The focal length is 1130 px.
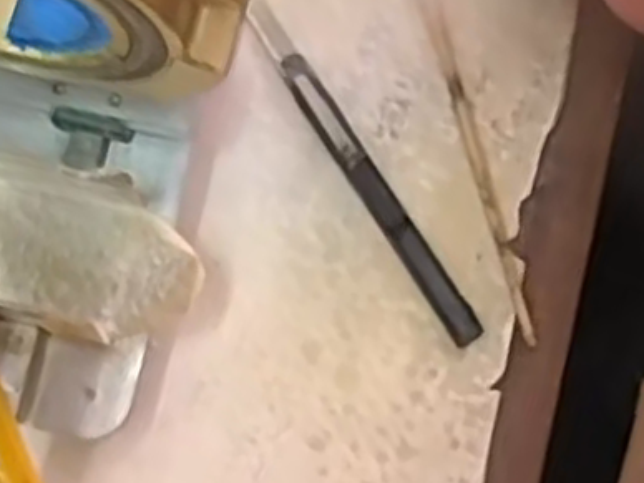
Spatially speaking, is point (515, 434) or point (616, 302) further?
point (616, 302)

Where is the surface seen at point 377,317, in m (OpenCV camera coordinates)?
(0.020, 0.028, 0.420)

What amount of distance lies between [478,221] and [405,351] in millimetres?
56

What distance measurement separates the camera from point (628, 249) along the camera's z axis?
0.563 m

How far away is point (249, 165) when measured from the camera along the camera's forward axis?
43.2 centimetres

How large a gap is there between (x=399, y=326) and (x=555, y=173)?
8.5 centimetres

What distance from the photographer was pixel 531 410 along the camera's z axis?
16.30 inches

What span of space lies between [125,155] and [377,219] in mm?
97

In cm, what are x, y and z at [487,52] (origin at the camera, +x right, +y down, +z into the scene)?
(6.4, -7.4, 44.2)

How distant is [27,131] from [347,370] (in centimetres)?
14.7

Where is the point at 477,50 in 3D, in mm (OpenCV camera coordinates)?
(60, -74, 443)

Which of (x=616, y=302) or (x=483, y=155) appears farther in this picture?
(x=616, y=302)

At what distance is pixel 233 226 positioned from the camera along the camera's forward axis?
428 millimetres

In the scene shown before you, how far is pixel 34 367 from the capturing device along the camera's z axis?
0.385 metres

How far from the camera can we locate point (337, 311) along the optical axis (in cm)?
42.1

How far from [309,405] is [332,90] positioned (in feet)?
0.397

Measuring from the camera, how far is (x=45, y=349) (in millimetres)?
387

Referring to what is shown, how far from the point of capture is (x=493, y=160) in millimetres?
432

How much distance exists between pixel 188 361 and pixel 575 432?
20.6cm

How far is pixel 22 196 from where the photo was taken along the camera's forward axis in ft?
1.324
